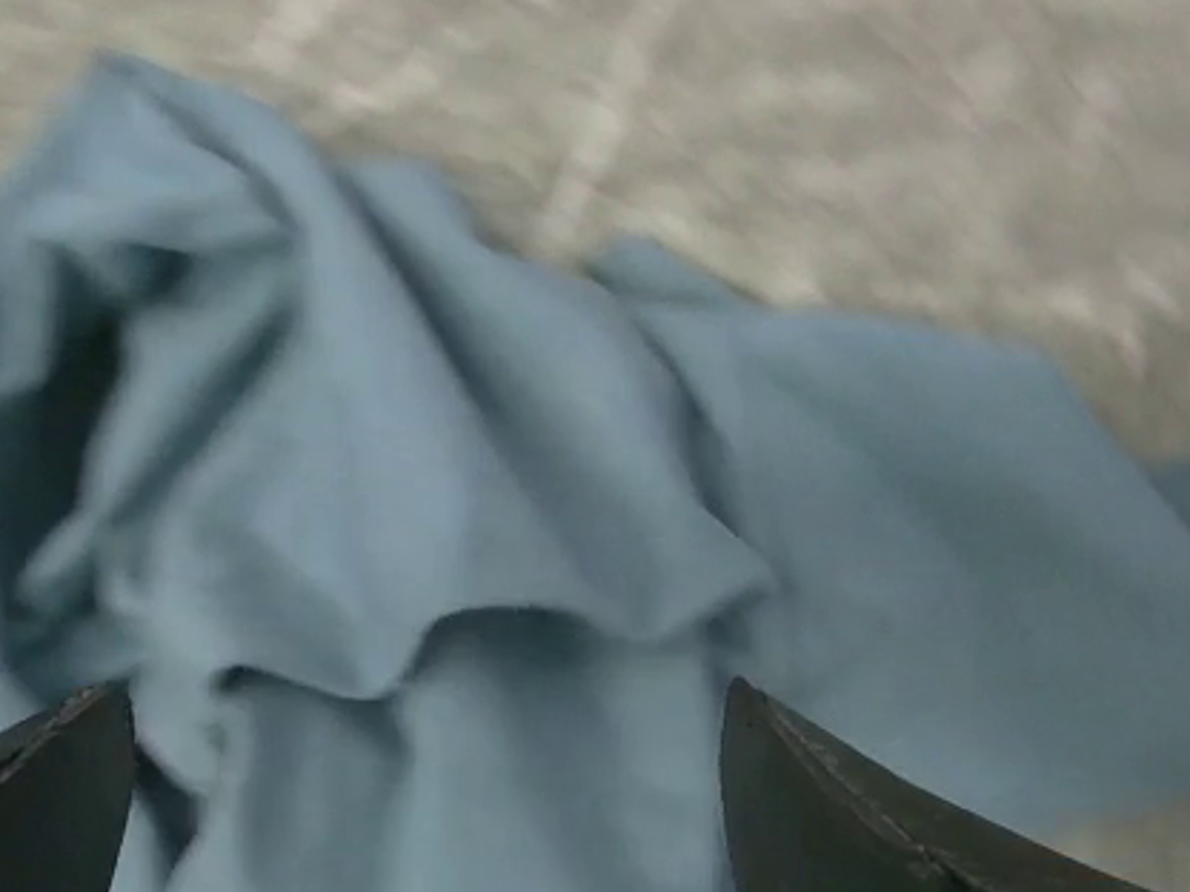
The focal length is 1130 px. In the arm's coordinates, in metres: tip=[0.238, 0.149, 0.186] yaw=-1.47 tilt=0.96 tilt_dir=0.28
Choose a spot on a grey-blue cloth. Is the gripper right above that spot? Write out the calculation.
Grey-blue cloth: at (427, 524)
Going straight down, the gripper lands at: (569, 688)
Error right in the picture ~ -0.027 m
Error up in the picture ~ 0.036 m
Picture right, in the arm's axes = (cos(yaw), sin(yaw)) = (cos(-1.47), sin(-1.47)) = (0.101, -0.995)
Picture up, in the arm's axes = (-sin(yaw), cos(yaw)) = (0.995, 0.101)
Move = error right * picture right + error up * picture up = -0.027 * (0.101, -0.995) + 0.036 * (0.995, 0.101) = (0.033, 0.031) m
New position = tip + move = (0.238, 0.149) + (0.033, 0.031) = (0.271, 0.180) m
Length of the move = sqrt(0.033**2 + 0.031**2) = 0.045 m
Lined up (within 0.02 m)? 0.045 >= 0.02, so no
